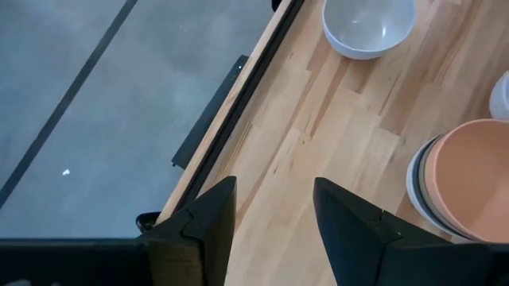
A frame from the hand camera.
**what's the forward distance to the peach-orange bowl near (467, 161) from the fingertips along the gripper's pointing direction**
198 mm

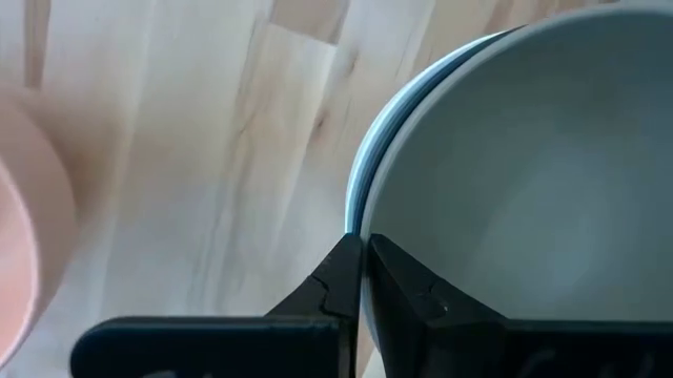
**what's the forward distance to the peach-orange bowl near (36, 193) from the fingertips along the gripper's pointing direction**
16 mm

